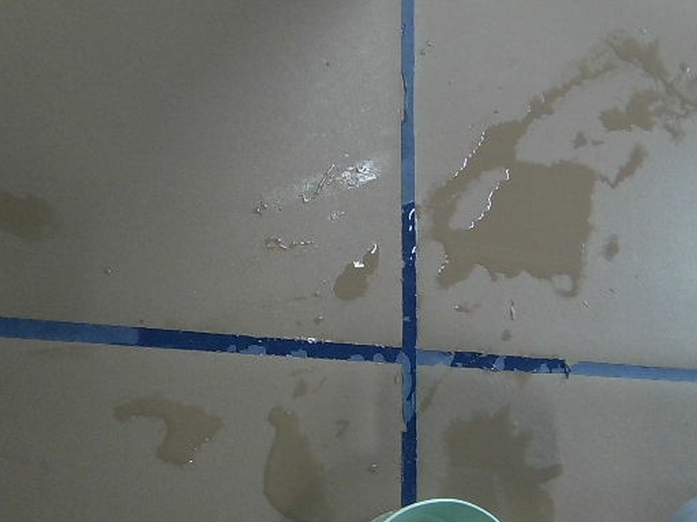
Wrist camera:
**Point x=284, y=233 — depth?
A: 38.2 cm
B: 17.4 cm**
A

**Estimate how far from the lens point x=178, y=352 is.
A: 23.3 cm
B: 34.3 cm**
B

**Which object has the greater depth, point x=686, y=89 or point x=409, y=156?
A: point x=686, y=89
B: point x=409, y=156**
A

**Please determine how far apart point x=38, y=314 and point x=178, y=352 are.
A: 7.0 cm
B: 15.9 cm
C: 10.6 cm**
A

